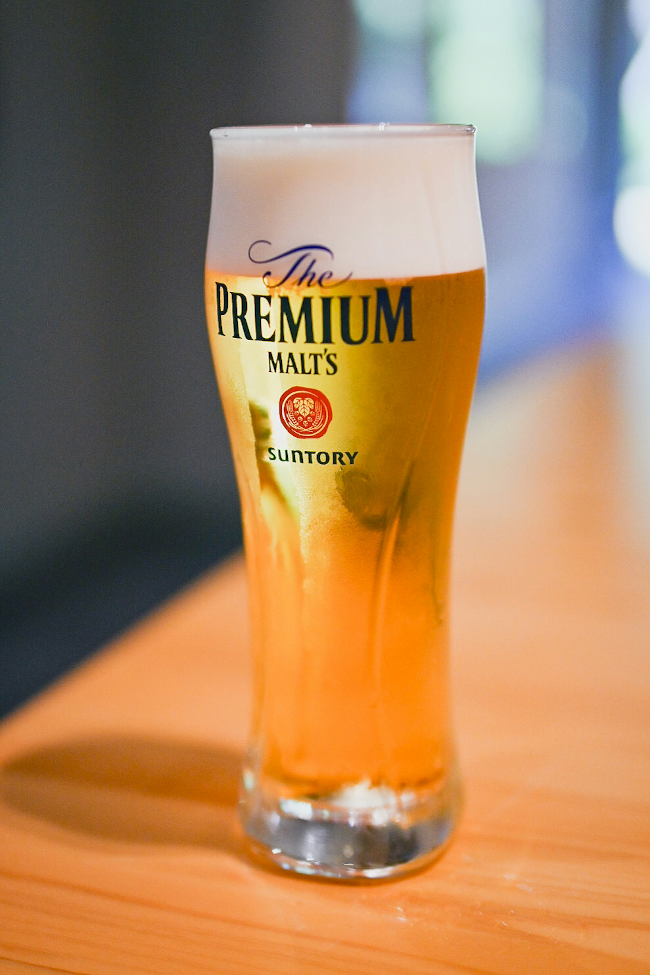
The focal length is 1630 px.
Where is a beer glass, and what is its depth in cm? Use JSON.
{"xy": [346, 470], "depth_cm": 38.8}
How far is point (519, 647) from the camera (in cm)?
52.5
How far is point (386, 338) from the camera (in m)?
0.38
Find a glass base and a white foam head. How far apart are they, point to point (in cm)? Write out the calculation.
Glass base: pixel (350, 828), depth ≈ 41.0 cm
White foam head: pixel (347, 199), depth ≈ 37.7 cm
Offset across the image ≈ 15.2 cm
Depth offset = 41.0 − 37.7 = 3.3 cm
Distance = √(offset across the image² + depth offset²) = √(15.2² + 3.3²) = 15.6 cm
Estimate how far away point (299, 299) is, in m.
0.37
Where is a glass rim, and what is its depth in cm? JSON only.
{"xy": [344, 130], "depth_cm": 37.1}
